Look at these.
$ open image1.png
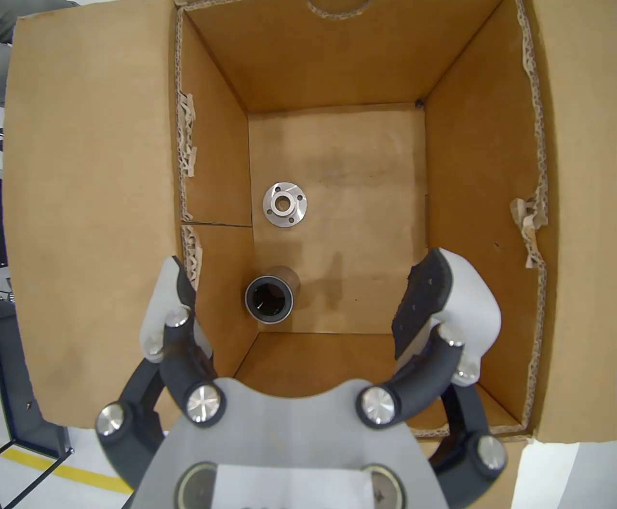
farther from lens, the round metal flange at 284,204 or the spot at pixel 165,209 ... round metal flange at 284,204
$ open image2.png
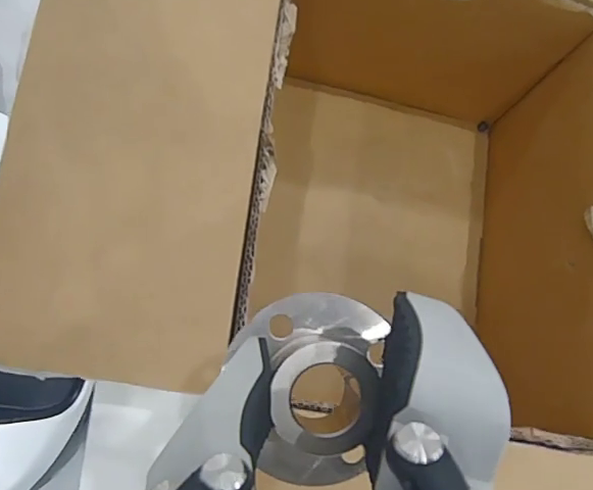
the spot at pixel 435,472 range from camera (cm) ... 7.5
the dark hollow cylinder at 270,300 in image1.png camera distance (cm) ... 25.8
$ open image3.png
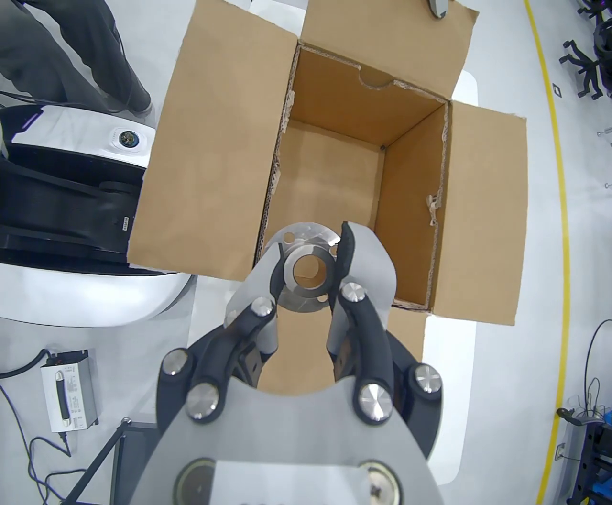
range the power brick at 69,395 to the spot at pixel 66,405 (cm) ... 3.6
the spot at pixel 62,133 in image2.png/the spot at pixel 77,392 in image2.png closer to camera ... spot at pixel 62,133 in image2.png
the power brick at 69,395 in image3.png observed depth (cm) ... 73.9
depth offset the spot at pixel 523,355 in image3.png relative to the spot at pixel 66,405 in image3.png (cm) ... 60.5
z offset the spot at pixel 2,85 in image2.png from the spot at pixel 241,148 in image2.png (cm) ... 79.4
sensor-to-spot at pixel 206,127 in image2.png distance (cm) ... 27.1
